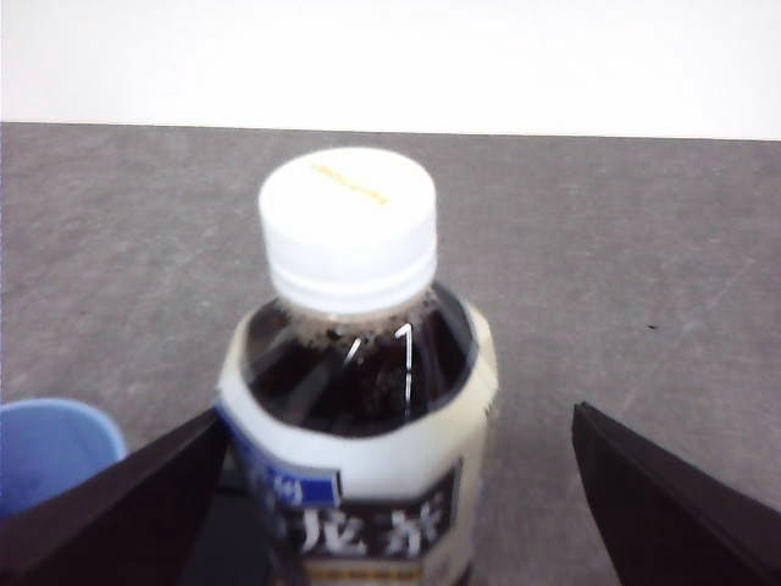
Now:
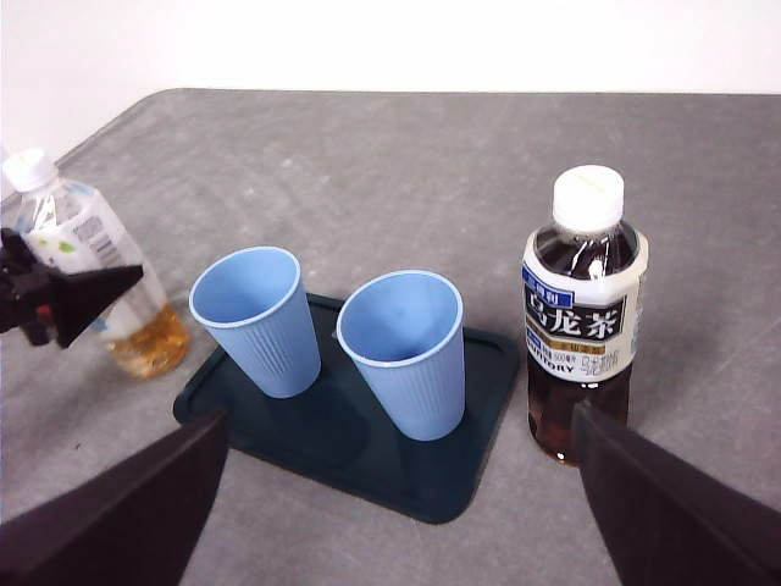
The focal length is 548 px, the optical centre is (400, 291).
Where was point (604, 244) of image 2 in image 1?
[401, 342]
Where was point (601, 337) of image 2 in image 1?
[413, 554]
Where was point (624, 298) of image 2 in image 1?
[456, 465]
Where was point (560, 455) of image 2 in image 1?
out of view
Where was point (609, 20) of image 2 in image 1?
[382, 45]
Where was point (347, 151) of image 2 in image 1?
[36, 198]
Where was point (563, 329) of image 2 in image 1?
[327, 546]
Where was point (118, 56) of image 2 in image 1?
out of view
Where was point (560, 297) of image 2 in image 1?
[308, 487]
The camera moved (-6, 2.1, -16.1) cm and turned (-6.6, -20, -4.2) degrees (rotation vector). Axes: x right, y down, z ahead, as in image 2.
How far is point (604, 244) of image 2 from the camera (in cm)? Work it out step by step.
In image 1: (401, 342)
Lens distortion: small
Corrected for the turn = (401, 342) rotated by (6.6, 20, 4.2) degrees = (598, 287)
Disparity in y = 287 − 244 = 43 px
Pixels from centre = 287 − 291 = -4 px
Depth = (focal length × move down − pixels from centre × move ahead) / disparity = (548 × 2.1 − (-4) × (-16.1)) / 43 = (1150.8 − 64.4) / 43 = 1086.4 / 43 = 25.3 cm
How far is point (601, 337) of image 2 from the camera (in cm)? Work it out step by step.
In image 1: (413, 554)
Lens distortion: small
Corrected for the turn = (413, 554) rotated by (6.6, 20, 4.2) degrees = (591, 501)
Disparity in y = 501 − 337 = 164 px
Pixels from centre = 501 − 291 = 210 px
Depth = (focal length × move down − pixels from centre × move ahead) / disparity = (548 × 2.1 − 210 × (-16.1)) / 164 = (1150.8 − (-3381)) / 164 = 4531.8 / 164 = 27.6 cm
